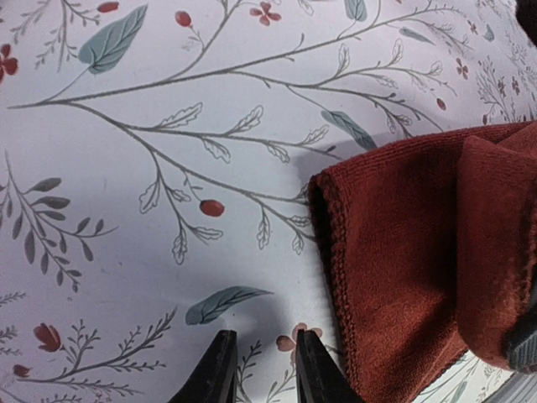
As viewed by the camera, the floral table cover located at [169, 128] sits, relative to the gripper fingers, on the left.
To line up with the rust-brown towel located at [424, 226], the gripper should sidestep right.
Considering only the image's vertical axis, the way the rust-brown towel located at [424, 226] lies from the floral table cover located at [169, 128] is down.
